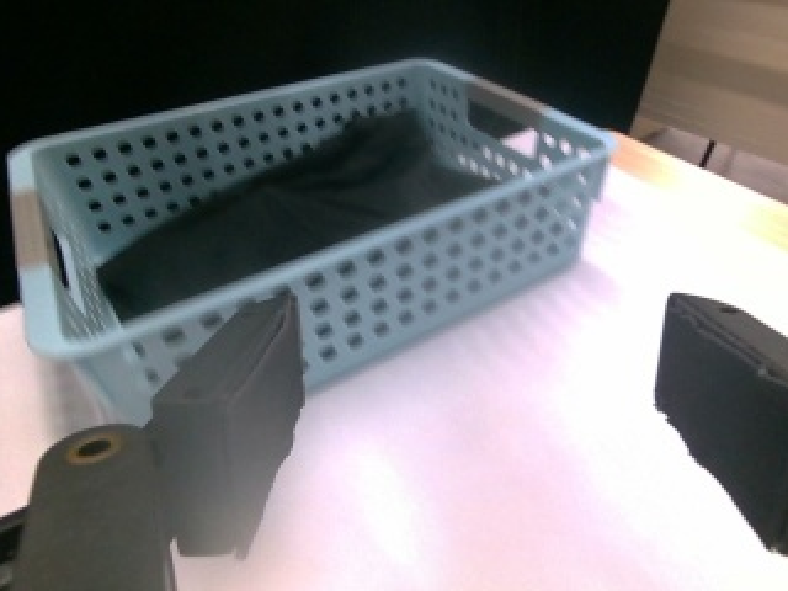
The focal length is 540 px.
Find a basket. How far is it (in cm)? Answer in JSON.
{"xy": [104, 178], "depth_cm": 33.6}
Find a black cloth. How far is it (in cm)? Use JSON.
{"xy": [370, 178], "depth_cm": 40.1}
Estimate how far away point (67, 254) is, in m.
0.28
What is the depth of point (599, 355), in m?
0.29
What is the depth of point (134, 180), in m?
0.34
